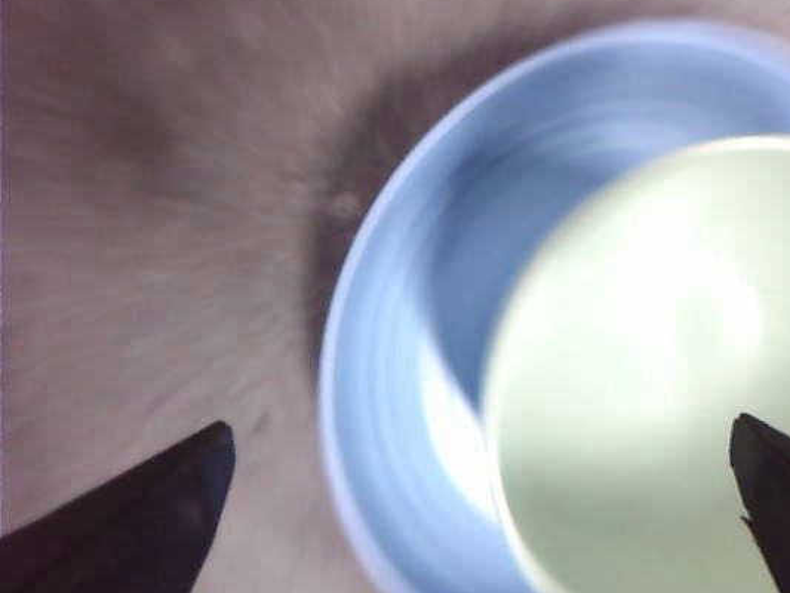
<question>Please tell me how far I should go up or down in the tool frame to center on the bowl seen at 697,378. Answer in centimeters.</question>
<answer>In gripper coordinates, the vertical correction needed to align with the bowl seen at 697,378 is 4.3 centimeters down.</answer>
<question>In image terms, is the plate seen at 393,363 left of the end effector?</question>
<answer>Yes.</answer>
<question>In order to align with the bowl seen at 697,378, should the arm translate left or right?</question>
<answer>Right.</answer>
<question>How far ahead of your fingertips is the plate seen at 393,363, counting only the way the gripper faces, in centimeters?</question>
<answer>7.4 centimeters more.</answer>
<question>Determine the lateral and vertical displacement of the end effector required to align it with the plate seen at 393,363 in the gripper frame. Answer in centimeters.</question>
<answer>Move 2.9 centimeters to the left and 2.4 centimeters down.</answer>
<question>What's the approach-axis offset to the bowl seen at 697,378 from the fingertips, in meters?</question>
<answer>I'd say 0.099 meters.</answer>
